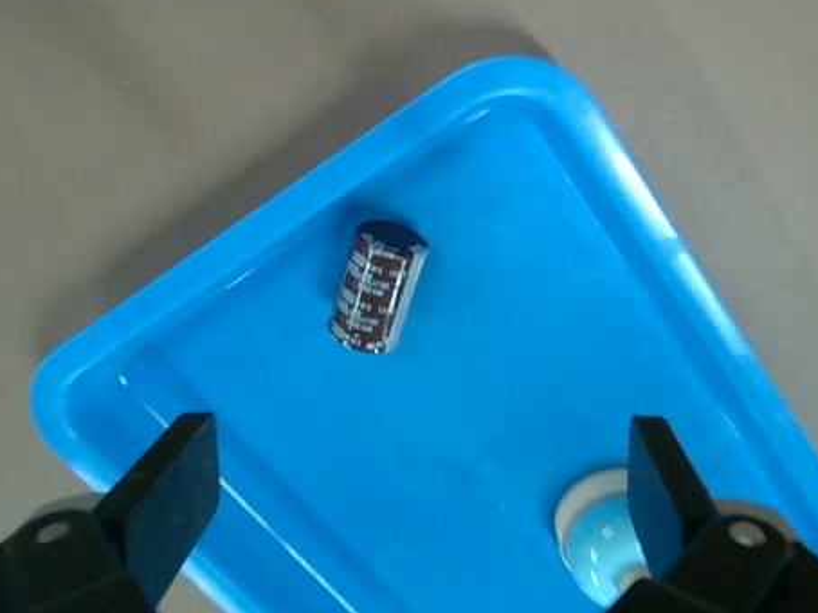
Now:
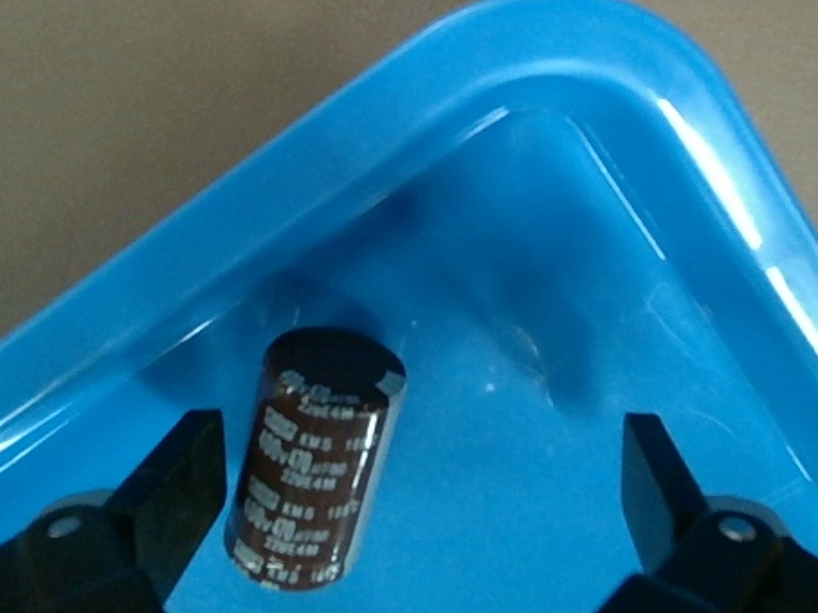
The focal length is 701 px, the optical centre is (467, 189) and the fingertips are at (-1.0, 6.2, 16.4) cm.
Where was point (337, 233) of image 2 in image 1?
[391, 175]
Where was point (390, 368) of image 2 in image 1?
[418, 243]
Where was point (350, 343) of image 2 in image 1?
[398, 229]
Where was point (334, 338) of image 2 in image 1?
[385, 225]
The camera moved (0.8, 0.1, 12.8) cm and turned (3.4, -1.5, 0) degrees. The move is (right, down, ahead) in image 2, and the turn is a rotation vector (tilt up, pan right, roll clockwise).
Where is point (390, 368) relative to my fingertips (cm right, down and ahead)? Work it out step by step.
Same point in image 1: (418, 243)
Lens distortion: small
With the camera's turn undone = (418, 243) rotated by (-3.4, 1.5, 0) degrees = (436, 285)
Disparity in y = 285 - 368 = -83 px
Pixels from centre = 285 - 189 = 96 px
Depth = (focal length × move down - pixels from centre × move ahead) / disparity = (701 × 0.1 - 96 × 12.8) / (-83) = (70.1 - 1228.8) / (-83) = -1158.7 / (-83) = 14.0 cm
Right of the camera = (x - centre x) × depth / focal length = (390 - 467) × 14.0 / 701 = -1.5 cm
Down from the camera = (y - centre y) × depth / focal length = (368 - 189) × 14.0 / 701 = 3.6 cm
Offset = (right, down, depth) - fingertips = (-1.5, 3.6, 14.0) - (-1.0, 6.2, 16.4) = (-0.5, -2.6, -2.4) cm
If I closed now, would that point be between the fingertips? no
